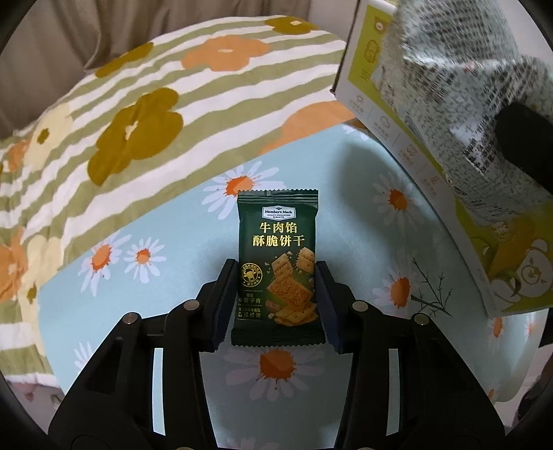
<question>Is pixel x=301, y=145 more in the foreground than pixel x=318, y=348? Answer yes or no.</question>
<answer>no</answer>
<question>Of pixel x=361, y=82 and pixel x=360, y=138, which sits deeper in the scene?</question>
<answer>pixel x=360, y=138</answer>
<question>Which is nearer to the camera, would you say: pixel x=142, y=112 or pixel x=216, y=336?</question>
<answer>pixel x=216, y=336</answer>
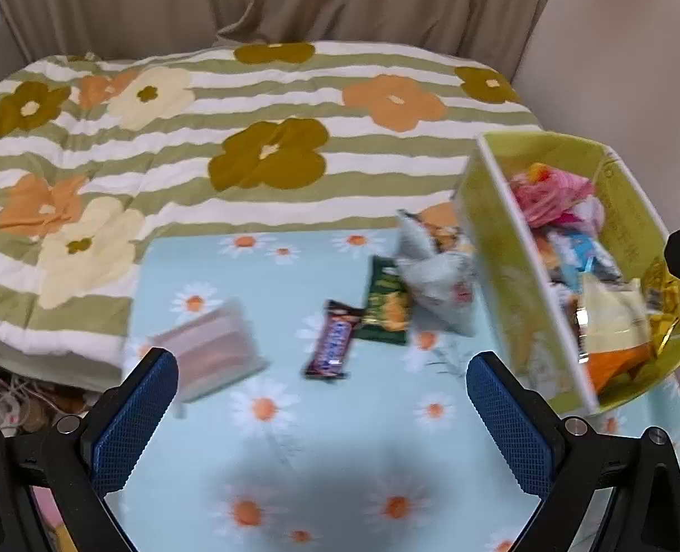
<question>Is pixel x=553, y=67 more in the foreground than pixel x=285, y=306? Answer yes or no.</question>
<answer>no</answer>
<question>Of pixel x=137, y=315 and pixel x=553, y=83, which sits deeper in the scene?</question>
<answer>pixel x=553, y=83</answer>
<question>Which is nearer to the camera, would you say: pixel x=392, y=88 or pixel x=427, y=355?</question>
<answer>pixel x=427, y=355</answer>
